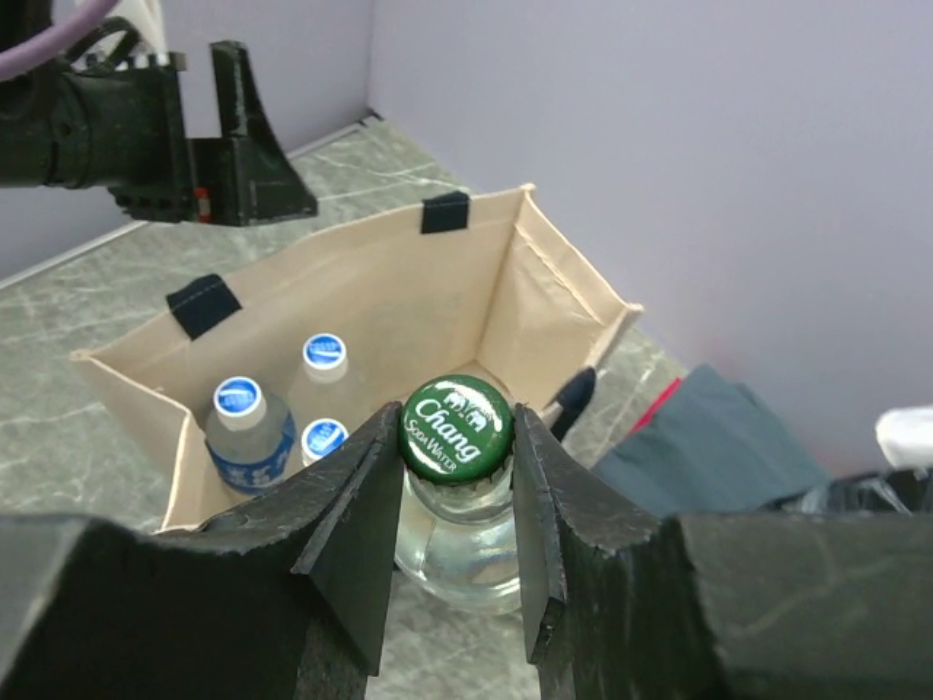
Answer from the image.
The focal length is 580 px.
If the bottle cap at pixel 238,397 tows the green-capped bottle at pixel 471,495 behind it, which way is the pair heading in the image, left or right?
left

After mirroring the image top-to-bottom, is the bottle cap at pixel 238,397 on the left or right side?
left

Pulled directly away from the camera, would the bottle cap at pixel 238,397 lead the way ahead of the green cap at pixel 458,422?
yes

Lowering the maximum range of a depth filter until one of the green cap at pixel 458,422 or the bottle cap at pixel 238,397 is dropped, which goes first?
the bottle cap

